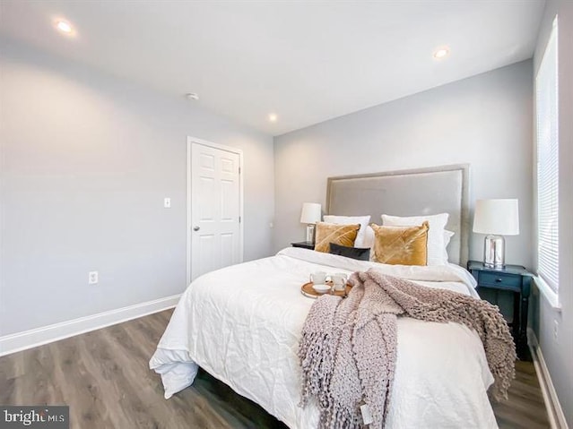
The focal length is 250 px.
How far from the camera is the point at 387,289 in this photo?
1.23 m

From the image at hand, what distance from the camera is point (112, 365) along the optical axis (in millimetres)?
1862

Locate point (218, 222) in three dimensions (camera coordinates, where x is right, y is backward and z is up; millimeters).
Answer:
(-994, -3599, -119)

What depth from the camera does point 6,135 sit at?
203 cm

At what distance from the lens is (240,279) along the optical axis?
1668 millimetres

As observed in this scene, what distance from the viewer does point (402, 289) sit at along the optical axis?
128cm

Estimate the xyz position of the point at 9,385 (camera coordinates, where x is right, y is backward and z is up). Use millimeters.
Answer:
(-1853, -1649, -1145)

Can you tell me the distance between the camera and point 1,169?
201cm

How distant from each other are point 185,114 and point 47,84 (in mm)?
1283

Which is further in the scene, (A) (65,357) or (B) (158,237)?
(B) (158,237)

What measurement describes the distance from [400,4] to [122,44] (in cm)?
219

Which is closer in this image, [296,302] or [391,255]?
[296,302]

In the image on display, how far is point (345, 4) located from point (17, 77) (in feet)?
8.87

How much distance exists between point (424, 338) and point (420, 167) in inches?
91.3

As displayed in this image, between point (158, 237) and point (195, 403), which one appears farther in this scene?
point (158, 237)

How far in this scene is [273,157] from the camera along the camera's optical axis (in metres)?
4.41

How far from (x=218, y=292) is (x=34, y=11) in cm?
237

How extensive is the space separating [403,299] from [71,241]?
286cm

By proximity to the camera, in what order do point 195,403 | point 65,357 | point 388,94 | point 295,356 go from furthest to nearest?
point 388,94
point 65,357
point 195,403
point 295,356

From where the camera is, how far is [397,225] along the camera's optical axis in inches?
101

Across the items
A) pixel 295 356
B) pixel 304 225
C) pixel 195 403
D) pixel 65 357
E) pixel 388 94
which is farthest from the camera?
pixel 304 225

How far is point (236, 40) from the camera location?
2027mm

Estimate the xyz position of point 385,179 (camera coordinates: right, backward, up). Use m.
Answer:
(1.19, -3.00, 0.42)
